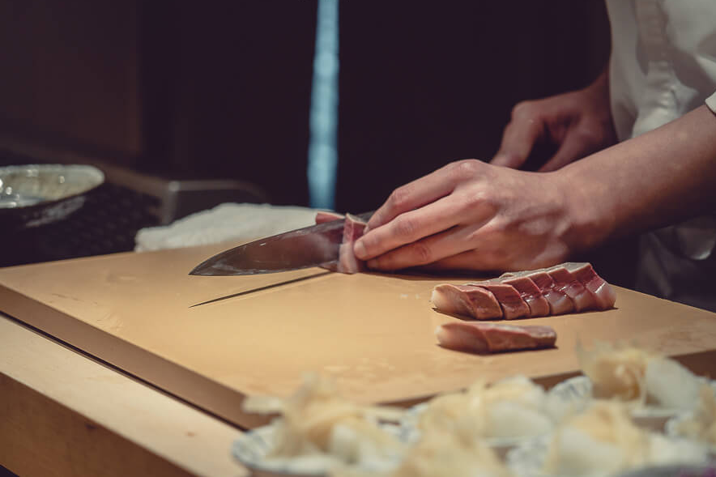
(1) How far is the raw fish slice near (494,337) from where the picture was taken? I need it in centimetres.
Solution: ~77.4 cm.
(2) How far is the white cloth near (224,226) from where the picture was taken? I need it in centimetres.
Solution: ~111.3 cm.
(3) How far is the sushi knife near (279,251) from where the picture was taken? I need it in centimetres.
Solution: ~95.3 cm.
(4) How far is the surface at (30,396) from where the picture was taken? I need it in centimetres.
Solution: ~77.6 cm.
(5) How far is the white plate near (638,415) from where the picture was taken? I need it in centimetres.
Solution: ~66.8 cm.
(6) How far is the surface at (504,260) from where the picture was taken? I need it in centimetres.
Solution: ~94.1 cm.
